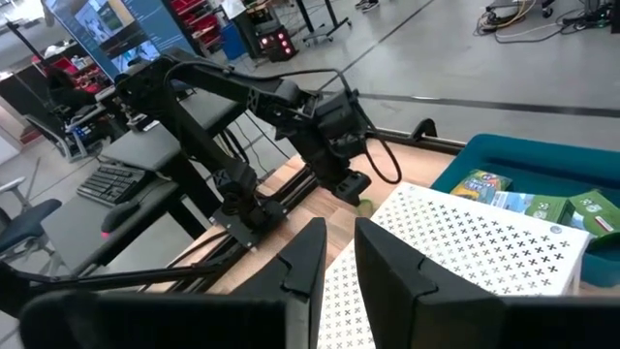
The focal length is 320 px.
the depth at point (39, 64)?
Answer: 3.91 m
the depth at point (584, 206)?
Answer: 0.44 m
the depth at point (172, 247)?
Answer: 2.27 m
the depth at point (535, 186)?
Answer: 0.53 m
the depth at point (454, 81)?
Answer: 2.67 m
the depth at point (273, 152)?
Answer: 2.89 m
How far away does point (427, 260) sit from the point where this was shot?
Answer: 0.07 m
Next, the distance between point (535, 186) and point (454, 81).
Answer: 2.45 m
